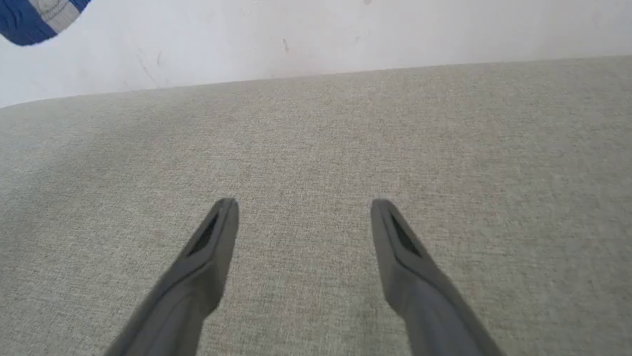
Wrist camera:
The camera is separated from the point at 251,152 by 255 millimetres.
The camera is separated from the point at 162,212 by 215 millimetres.
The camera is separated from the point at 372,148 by 239 millimetres.
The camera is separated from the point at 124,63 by 596 millimetres.
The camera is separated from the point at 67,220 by 224 millimetres.
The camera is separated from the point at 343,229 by 185 millimetres.
